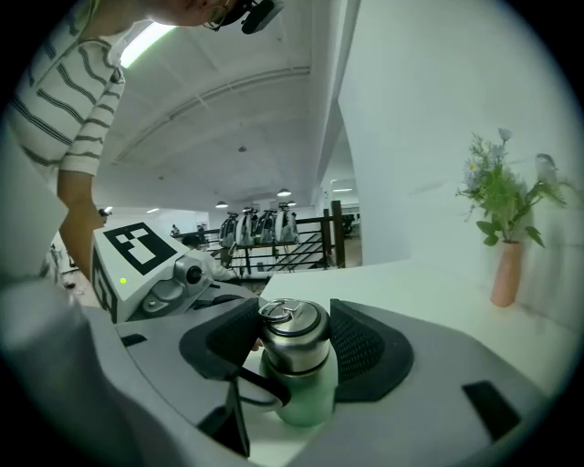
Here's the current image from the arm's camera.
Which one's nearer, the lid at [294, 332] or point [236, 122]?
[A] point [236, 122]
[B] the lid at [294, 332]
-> [B] the lid at [294, 332]
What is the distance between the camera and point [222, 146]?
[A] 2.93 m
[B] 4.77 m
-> [A] 2.93 m
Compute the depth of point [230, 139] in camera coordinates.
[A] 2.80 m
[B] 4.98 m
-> [A] 2.80 m
